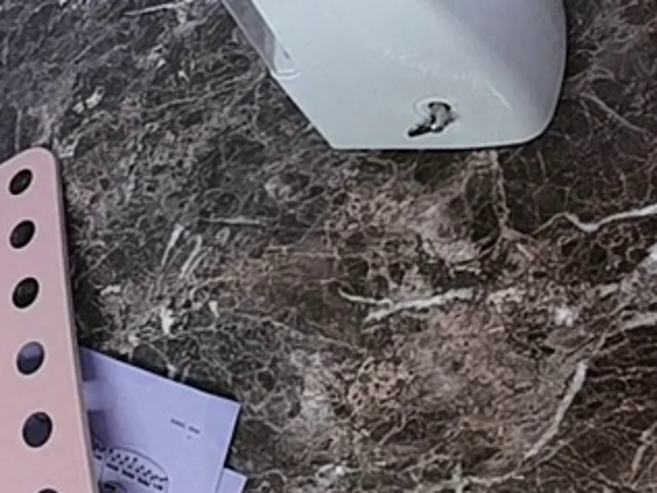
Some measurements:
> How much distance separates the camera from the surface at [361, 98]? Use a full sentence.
The estimated depth of the surface at [361, 98] from the camera is 273mm.
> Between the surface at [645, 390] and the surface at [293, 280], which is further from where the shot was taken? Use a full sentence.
Comparing the surface at [645, 390] and the surface at [293, 280], the more distant object is the surface at [293, 280].
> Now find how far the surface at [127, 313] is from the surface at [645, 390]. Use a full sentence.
As the crow flies, the surface at [645, 390] to the surface at [127, 313] is 261mm.
